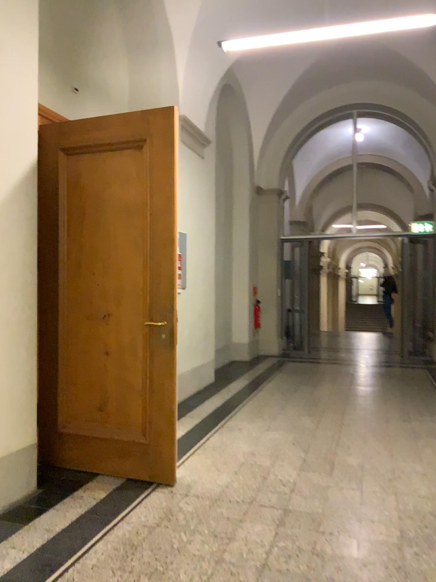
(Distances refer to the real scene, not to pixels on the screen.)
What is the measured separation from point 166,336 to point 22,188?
123cm

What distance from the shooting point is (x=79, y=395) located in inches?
129

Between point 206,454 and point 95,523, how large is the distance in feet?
3.73

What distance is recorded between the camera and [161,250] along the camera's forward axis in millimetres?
3018

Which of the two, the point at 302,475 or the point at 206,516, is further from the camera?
the point at 302,475

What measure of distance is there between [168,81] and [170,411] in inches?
132

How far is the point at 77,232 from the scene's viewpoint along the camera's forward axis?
3273mm

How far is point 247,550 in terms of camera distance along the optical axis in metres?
2.23

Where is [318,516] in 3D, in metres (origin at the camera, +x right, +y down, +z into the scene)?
(0.53, 1.22, 2.55)

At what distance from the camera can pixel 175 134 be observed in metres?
3.06

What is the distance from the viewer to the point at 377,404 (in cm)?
484

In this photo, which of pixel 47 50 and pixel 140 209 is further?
pixel 47 50

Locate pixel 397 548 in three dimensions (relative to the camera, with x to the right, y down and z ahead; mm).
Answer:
(844, 1231, 2258)

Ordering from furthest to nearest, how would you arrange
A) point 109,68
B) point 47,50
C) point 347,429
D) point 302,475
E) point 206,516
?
1. point 109,68
2. point 347,429
3. point 47,50
4. point 302,475
5. point 206,516

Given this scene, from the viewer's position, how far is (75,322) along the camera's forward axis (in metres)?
3.28

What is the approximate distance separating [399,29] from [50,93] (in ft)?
8.24

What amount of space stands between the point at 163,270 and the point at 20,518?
5.13 ft

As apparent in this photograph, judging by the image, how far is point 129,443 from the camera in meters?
3.13

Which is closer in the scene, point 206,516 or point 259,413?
point 206,516

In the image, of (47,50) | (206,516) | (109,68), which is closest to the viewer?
(206,516)

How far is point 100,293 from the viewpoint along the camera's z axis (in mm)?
3219

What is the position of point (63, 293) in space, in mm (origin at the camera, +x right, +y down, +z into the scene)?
(-1052, 59, 3305)

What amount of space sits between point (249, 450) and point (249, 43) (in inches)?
118
